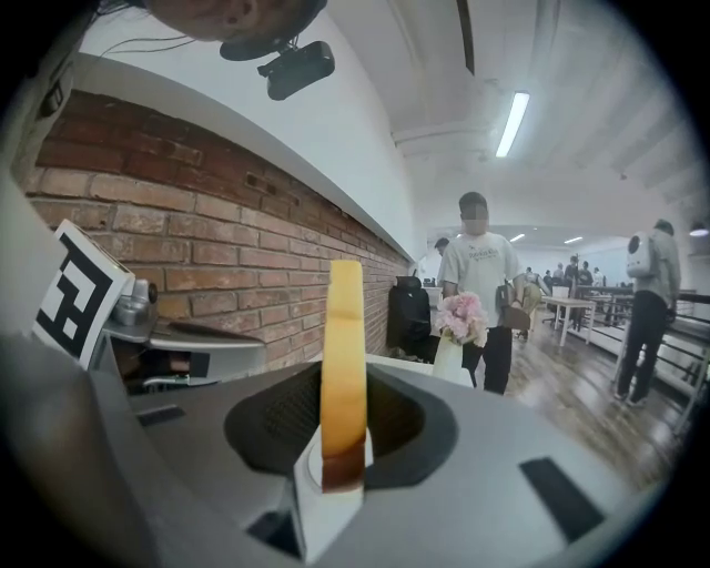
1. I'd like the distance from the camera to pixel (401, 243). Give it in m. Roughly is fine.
1.58m
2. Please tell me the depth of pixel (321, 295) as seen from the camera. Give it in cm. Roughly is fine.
70cm
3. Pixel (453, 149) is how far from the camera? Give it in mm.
1819mm
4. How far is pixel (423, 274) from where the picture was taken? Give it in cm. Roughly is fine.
342cm
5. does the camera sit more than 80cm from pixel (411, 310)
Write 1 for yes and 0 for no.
1
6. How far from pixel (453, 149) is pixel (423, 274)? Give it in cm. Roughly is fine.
238cm
